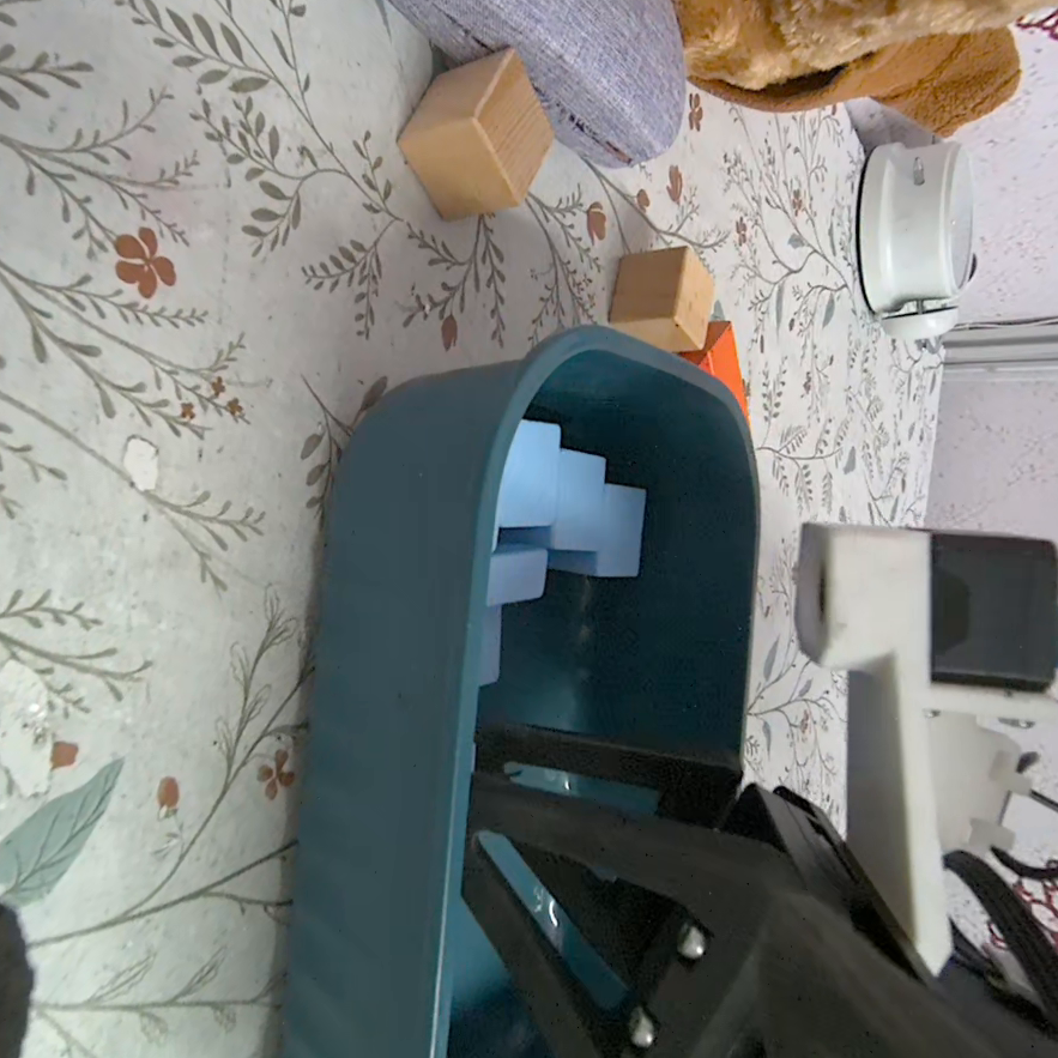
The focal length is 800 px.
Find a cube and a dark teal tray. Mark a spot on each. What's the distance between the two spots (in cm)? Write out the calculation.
Cube: at (478, 135), depth ≈ 22.2 cm
Dark teal tray: at (638, 645), depth ≈ 29.2 cm
Difference across the image ≈ 15.9 cm
Depth difference = 29.2 - 22.2 = 7.0 cm
Straight-line distance = sqrt(difference across the image^2 + depth difference^2) = sqrt(15.9^2 + 7.0^2) = 17.4 cm
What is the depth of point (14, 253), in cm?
16.2
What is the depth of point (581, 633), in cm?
30.2
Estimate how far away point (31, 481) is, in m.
0.167
